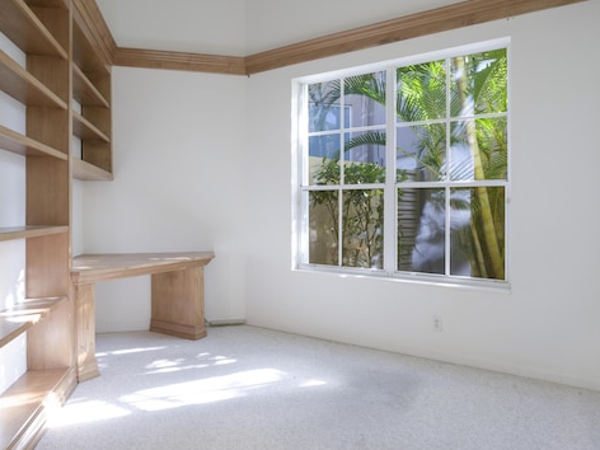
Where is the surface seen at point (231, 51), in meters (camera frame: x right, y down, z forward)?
(-0.67, -1.71, 4.20)

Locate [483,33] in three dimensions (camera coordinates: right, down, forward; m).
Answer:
(1.30, -1.36, 3.07)

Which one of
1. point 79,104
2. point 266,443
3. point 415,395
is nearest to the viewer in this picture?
point 266,443

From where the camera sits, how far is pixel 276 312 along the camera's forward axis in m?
4.12

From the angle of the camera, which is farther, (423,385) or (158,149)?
(158,149)

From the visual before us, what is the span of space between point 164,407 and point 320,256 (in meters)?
1.95

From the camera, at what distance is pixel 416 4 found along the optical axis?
10.9 feet

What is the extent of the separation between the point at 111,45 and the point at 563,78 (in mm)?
3576

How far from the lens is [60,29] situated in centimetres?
266

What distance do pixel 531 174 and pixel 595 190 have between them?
14.5 inches

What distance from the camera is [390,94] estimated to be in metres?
3.59

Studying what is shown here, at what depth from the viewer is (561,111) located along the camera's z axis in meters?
2.84

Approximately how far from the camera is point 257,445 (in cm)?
217

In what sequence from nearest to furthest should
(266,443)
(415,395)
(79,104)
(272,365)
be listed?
(266,443)
(415,395)
(272,365)
(79,104)

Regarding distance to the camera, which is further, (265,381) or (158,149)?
(158,149)

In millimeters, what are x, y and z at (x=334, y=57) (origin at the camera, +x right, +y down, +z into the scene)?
(301, -1454, 3725)

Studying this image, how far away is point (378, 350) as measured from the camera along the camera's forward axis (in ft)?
11.7

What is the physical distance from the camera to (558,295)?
2892 millimetres

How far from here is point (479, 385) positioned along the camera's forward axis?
113 inches

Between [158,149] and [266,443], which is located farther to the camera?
[158,149]

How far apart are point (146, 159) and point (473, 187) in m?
2.90

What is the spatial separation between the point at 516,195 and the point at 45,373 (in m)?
3.31

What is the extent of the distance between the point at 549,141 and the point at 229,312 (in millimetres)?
3064
